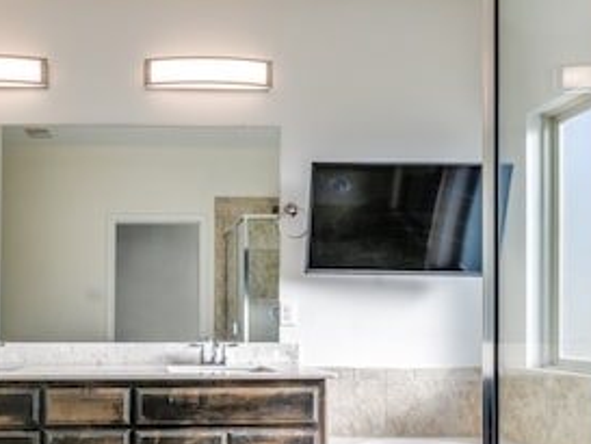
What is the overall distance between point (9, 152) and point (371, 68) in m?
1.71

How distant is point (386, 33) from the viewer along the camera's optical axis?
11.4 ft

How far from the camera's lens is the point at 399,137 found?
11.3 ft

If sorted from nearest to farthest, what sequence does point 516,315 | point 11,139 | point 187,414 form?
point 516,315
point 187,414
point 11,139

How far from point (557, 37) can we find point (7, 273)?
2.35 meters

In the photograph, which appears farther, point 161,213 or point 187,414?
point 161,213

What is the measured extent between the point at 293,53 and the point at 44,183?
50.6 inches

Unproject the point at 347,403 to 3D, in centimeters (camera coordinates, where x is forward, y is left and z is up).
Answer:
(321, -23, -83)

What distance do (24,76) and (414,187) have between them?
5.94 feet

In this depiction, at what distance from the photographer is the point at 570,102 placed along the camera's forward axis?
1.54 meters

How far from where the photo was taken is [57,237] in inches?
121

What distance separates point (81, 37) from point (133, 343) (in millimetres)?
1408

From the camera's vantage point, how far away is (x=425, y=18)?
11.6 feet

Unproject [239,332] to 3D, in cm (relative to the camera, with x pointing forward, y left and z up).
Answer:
(317, 26, -50)

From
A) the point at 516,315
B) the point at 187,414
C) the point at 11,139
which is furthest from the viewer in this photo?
the point at 11,139

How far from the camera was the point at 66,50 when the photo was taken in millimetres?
3166

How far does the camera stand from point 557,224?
1.55 m

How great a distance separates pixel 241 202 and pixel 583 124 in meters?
1.95

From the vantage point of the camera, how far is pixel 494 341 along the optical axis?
5.61 feet

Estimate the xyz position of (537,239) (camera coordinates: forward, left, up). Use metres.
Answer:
(1.62, -0.50, -0.05)

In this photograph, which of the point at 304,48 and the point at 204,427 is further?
the point at 304,48

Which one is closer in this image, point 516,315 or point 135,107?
point 516,315

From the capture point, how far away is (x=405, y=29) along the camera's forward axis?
3.50m
